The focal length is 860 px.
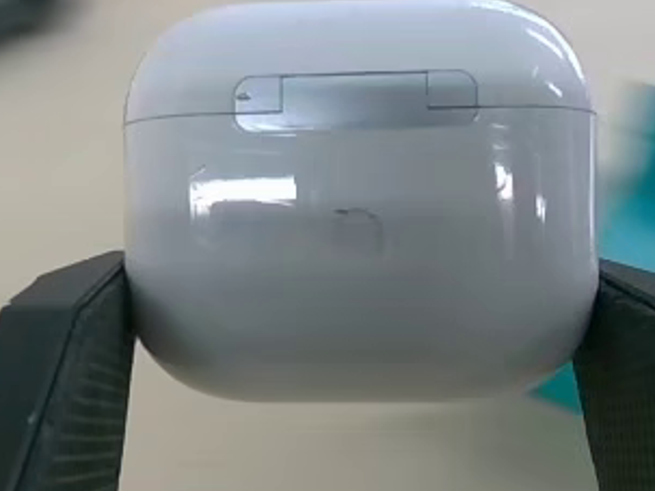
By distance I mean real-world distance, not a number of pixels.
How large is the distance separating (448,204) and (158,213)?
0.03 metres

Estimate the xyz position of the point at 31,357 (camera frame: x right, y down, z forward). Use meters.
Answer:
(-0.026, 0.010, 0.073)

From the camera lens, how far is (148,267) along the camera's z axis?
9.3 cm

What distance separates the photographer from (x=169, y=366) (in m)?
0.10

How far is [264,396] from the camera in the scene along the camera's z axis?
0.308ft

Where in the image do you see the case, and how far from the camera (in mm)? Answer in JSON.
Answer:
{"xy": [357, 193], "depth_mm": 88}

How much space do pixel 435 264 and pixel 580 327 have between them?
1.9 cm

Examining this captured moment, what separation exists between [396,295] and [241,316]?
0.02 meters

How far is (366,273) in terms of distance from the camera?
88mm

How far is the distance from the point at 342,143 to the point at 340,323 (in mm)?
19

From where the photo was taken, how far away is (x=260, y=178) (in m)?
0.09

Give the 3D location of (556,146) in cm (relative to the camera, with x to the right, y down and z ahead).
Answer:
(2.4, -1.0, 9.0)

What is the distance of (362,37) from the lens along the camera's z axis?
91mm

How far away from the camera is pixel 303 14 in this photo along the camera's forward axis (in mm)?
94

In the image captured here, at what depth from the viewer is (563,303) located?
0.09 meters
